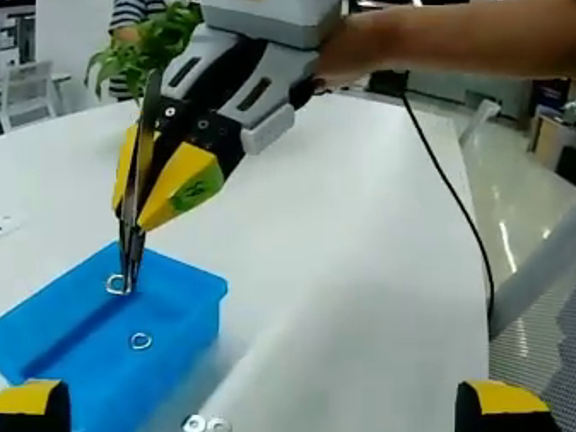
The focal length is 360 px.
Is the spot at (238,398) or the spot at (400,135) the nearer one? The spot at (238,398) is the nearer one.
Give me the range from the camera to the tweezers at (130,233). 0.169 m from the camera.
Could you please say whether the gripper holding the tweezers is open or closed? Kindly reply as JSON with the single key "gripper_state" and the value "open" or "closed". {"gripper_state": "closed"}
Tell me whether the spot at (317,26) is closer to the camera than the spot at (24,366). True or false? True
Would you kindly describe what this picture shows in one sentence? A person's arm is by a grey, black and yellow gripper device holding tweezers over a blue container with small metal rings in it, on a white table in an indoor room.
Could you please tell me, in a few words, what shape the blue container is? Rectangular, with an open top
